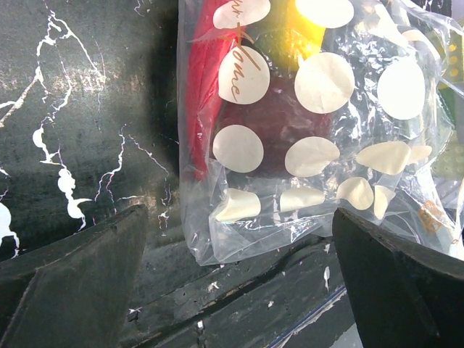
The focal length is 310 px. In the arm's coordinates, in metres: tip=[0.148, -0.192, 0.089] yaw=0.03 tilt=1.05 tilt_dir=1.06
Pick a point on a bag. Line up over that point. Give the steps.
Bag: at (340, 90)
Spot straight below the gripper: (175, 202)
Error right in the picture: about 0.046 m
Error up in the picture: about 0.061 m
Picture right, in the arm's axes = (cos(yaw), sin(yaw)) = (cos(0.03), sin(0.03)) = (1.000, 0.030)
Picture up, in the arm's axes = (-sin(yaw), cos(yaw)) = (-0.030, 1.000)
Move = error right * picture right + error up * picture up = 0.046 * (1.000, 0.030) + 0.061 * (-0.030, 1.000) = (0.044, 0.062) m
New position = tip + move = (0.148, -0.192) + (0.044, 0.062) = (0.192, -0.130) m
Length of the move = sqrt(0.044^2 + 0.062^2) = 0.076 m
Lined up already (within 0.02 m)? 0.076 >= 0.02, so no
